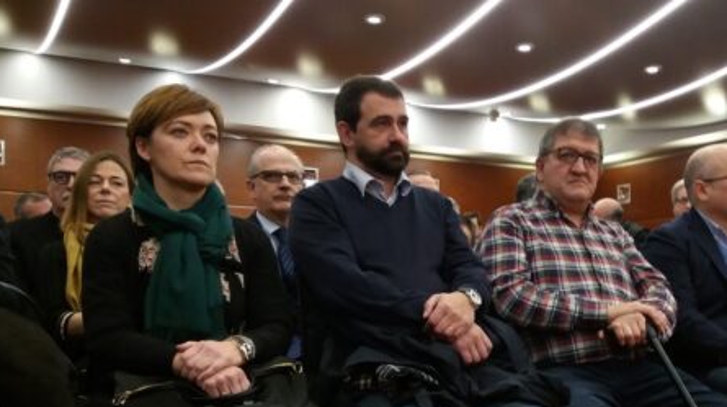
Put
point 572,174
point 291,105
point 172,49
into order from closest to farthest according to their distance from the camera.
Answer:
point 572,174 < point 172,49 < point 291,105

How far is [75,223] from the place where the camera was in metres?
2.55

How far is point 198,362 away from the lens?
5.42ft

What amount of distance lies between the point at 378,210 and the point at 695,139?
7916 millimetres

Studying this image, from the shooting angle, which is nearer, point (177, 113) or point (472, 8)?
point (177, 113)

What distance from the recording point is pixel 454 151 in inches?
384

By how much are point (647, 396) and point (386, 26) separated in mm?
4853

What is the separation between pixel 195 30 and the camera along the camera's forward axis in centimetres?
674

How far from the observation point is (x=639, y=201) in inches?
391

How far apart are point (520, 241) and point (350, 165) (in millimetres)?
564

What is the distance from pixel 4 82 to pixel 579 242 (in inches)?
263

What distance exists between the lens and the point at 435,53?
7.10 m

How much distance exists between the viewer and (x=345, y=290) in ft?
6.27

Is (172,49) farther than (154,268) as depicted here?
Yes

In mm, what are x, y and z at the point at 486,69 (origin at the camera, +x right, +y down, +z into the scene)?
(1228, -1342, 7655)

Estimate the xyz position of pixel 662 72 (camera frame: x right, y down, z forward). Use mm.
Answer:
(2975, -1302, 7473)

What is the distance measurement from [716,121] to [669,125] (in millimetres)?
604

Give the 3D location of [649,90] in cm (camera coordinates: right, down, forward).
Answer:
(310, -122, 815)

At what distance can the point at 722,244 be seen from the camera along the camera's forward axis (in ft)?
8.44

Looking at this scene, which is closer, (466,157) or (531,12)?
(531,12)

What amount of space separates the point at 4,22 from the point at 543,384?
6170 millimetres

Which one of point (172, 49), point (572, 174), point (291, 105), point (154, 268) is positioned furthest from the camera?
point (291, 105)

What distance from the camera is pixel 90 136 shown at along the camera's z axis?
26.3 feet
